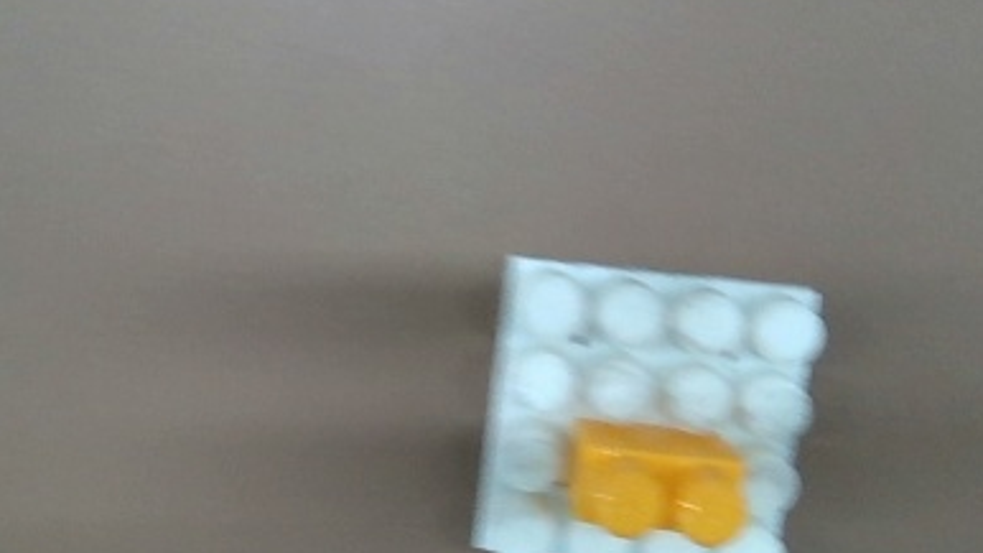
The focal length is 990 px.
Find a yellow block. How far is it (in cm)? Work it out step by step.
Position in the image: (640, 477)
Edge pixels: (568, 474), (741, 490)
Size in the image = sqrt((741 - 568)^2 + (490 - 474)^2) = 174 px
Physical size: about 6.4 cm
Depth = focal length * physical size / size in the image = 990 * 6.4 / 174 = 36.4 cm
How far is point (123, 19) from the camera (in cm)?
40.1
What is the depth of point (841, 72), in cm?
40.2
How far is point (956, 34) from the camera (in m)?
0.399
